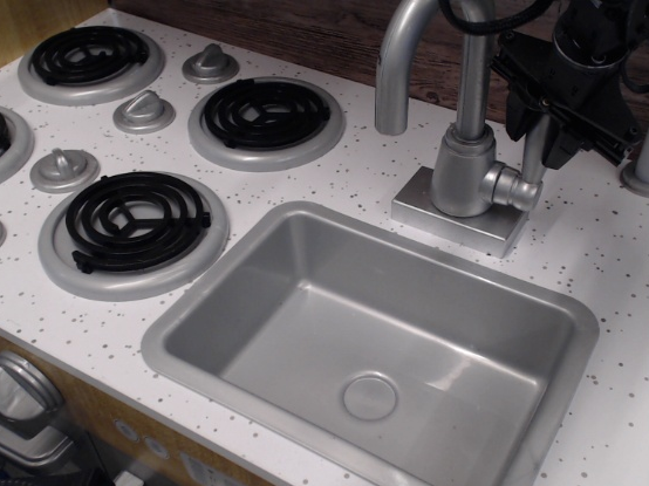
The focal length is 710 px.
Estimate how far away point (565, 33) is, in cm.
36.8
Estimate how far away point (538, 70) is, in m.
0.41
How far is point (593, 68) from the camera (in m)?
0.36
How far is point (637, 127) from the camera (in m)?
0.40
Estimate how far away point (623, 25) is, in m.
0.34
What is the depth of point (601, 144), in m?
0.42
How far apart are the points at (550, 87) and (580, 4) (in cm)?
6.4
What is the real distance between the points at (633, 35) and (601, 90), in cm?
7.0
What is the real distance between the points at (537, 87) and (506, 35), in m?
0.04
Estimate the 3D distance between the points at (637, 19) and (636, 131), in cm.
8.7
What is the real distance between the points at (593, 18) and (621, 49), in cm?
3.0
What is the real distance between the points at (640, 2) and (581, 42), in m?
0.05
